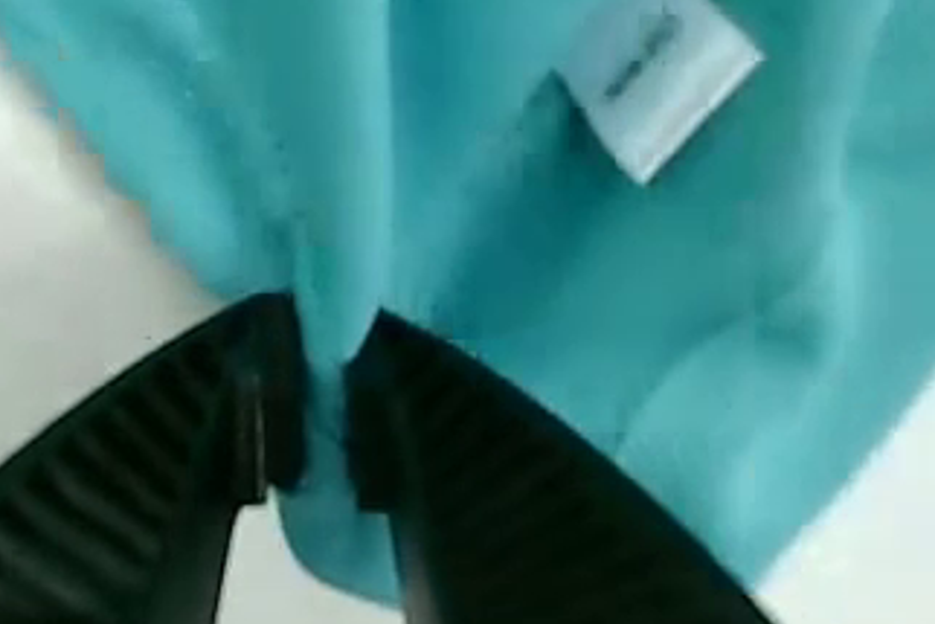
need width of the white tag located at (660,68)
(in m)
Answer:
0.017 metres
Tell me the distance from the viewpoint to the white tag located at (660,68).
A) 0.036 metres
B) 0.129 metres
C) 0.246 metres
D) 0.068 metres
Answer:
B)
